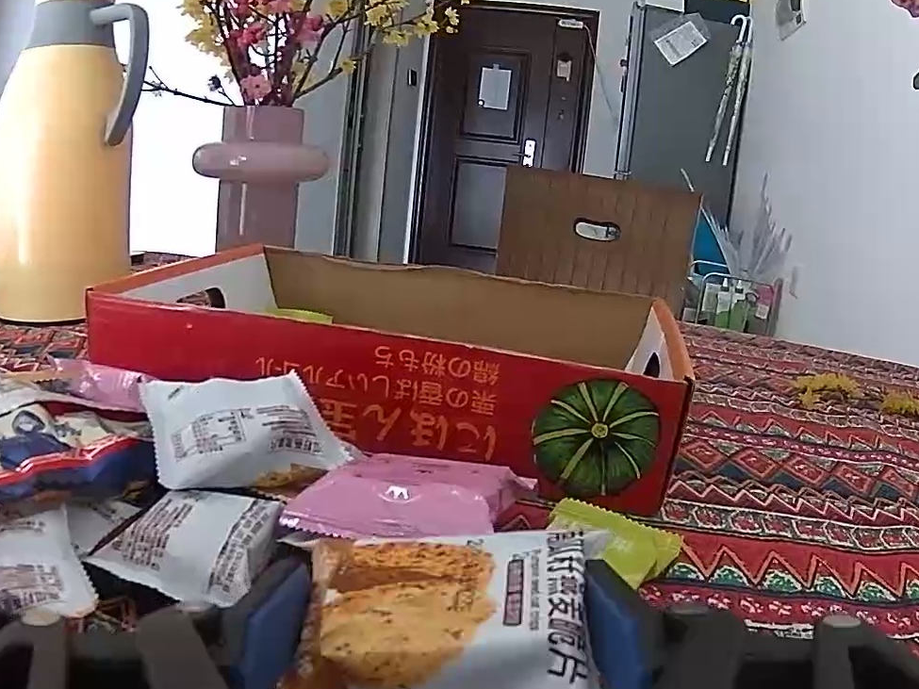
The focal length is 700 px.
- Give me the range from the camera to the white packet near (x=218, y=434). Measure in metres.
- roughly 0.252 m
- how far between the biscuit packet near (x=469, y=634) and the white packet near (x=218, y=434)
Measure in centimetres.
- roughly 16.2 cm
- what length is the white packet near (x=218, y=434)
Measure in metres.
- roughly 0.069 m
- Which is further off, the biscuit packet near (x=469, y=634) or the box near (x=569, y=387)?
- the box
